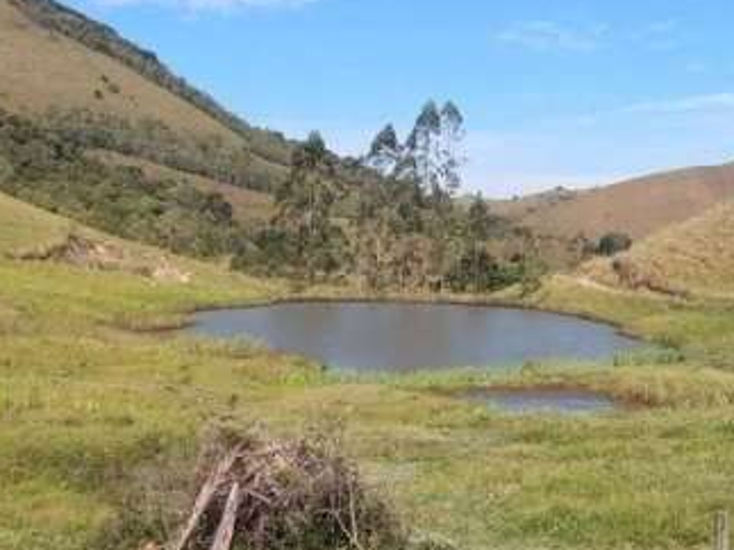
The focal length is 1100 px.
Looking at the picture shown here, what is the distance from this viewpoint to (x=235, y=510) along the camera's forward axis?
1515 centimetres

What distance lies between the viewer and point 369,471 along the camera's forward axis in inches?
946

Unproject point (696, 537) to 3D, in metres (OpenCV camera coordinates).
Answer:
(5.35, 4.28, 17.52)

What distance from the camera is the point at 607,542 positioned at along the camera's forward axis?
1782 centimetres

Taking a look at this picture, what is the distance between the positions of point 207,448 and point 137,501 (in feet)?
7.17

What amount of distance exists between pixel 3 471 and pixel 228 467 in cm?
866

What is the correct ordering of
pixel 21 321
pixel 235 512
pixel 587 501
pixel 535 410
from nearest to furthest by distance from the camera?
pixel 235 512, pixel 587 501, pixel 535 410, pixel 21 321

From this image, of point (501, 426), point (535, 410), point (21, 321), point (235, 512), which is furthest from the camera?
point (21, 321)

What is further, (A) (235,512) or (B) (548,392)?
(B) (548,392)

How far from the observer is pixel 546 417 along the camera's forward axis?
31.4m

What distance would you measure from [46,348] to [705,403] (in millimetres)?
25183

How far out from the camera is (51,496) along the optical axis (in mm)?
21027

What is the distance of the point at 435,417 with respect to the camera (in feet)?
108

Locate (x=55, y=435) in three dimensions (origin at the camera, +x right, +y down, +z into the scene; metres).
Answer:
(-6.81, 3.54, 25.28)

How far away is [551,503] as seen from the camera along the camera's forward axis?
1962 centimetres

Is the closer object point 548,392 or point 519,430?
point 519,430

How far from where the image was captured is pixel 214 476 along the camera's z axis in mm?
15526

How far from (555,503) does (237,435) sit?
6282 millimetres

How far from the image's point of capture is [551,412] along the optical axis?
3374 centimetres

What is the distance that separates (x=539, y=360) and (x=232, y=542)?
40835 millimetres

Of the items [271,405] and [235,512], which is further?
[271,405]

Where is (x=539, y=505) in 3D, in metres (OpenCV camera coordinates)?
(3.10, 4.14, 19.61)

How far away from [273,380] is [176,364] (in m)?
3.99
